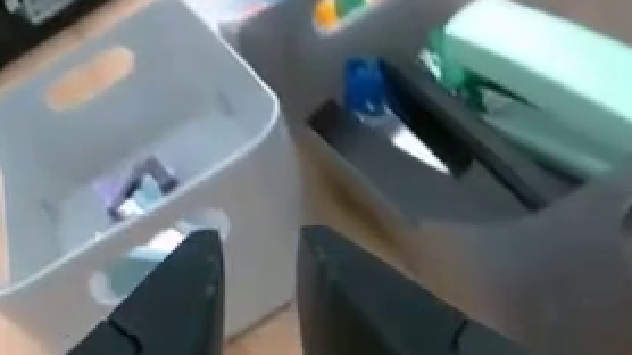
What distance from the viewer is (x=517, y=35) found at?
30.0 centimetres

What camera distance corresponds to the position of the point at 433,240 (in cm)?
22.3

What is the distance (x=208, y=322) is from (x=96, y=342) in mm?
12

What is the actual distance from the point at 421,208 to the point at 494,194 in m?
0.025

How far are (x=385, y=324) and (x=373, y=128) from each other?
27.4 cm

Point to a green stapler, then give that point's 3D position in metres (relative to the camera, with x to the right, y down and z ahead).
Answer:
(571, 78), at (0.089, -0.036, 0.279)

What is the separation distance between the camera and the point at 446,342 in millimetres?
73

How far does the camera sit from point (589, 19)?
1.078 feet

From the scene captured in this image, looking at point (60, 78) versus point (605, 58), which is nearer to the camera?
point (605, 58)

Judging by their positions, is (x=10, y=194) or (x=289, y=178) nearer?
(x=289, y=178)

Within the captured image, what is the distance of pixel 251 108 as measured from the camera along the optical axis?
34.8 cm

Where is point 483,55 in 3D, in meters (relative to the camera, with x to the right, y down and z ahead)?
(0.065, -0.049, 0.308)

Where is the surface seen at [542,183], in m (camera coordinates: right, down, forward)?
(0.074, 0.001, 0.264)

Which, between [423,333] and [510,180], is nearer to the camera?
[423,333]

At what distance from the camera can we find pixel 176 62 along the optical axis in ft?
1.418

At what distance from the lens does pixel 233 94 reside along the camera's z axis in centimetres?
39.4

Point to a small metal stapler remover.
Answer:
[135, 190]

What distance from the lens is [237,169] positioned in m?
0.266

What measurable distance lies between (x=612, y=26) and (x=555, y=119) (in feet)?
0.157
